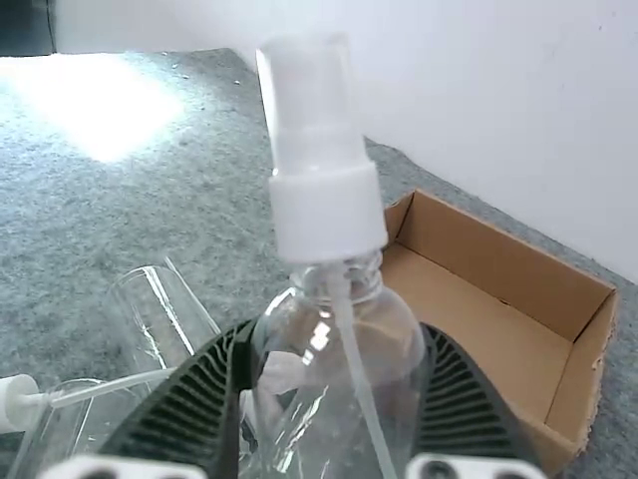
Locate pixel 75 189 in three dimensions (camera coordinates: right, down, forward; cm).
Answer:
(-21.1, -4.3, 37.7)

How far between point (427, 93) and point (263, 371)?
0.515m

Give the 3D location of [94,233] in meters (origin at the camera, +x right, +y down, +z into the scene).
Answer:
(-0.175, -0.006, 0.339)

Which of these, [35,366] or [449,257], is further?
[449,257]

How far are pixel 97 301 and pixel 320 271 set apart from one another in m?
0.246

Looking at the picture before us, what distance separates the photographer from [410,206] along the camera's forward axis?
41.0cm

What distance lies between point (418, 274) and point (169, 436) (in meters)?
0.331

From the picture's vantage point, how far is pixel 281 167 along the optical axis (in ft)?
0.307

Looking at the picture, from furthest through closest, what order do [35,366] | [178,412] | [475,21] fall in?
[475,21], [35,366], [178,412]

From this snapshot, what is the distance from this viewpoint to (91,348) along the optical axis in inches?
10.42

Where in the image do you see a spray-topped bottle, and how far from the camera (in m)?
(300, 348), 0.105 m

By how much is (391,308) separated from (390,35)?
21.04 inches

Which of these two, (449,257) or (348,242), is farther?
(449,257)

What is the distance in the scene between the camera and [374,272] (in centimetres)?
10.1

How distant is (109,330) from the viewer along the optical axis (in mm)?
278

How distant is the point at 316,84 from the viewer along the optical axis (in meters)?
0.087

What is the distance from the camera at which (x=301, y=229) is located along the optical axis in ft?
0.302

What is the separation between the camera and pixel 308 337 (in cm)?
10.4
